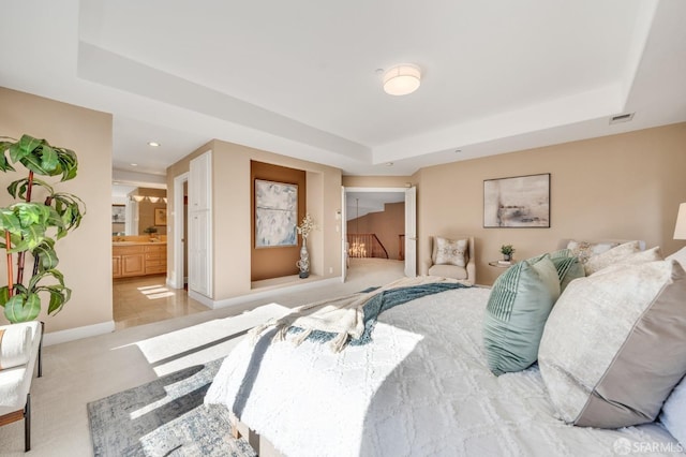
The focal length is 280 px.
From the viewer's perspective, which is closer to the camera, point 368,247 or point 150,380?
point 150,380

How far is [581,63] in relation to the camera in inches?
105

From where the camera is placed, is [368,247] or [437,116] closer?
[437,116]

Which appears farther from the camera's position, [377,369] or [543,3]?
[543,3]

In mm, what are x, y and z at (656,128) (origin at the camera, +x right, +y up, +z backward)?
(4074, 1302, -3611)

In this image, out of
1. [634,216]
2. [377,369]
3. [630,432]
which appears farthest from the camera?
[634,216]

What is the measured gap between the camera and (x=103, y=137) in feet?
10.1

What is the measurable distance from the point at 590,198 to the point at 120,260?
28.9 feet

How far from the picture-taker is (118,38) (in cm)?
229

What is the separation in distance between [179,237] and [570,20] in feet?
20.3

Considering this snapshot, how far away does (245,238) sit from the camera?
14.6 feet

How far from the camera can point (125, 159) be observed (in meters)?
5.23

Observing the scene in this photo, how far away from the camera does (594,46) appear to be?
242 cm

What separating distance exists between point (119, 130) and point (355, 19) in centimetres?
359

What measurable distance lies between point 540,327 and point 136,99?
3.66 meters

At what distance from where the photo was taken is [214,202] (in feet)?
13.4

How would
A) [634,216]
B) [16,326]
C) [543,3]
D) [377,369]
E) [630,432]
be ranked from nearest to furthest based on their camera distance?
1. [630,432]
2. [377,369]
3. [16,326]
4. [543,3]
5. [634,216]

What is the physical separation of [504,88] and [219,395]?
386cm

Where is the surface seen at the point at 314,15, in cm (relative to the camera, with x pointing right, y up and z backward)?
(-21, 157, -205)

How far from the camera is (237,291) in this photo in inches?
170

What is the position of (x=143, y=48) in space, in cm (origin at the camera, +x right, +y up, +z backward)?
(-175, 158, -244)

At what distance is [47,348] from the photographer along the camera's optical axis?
2732 mm

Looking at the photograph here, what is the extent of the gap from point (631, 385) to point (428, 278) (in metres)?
1.92
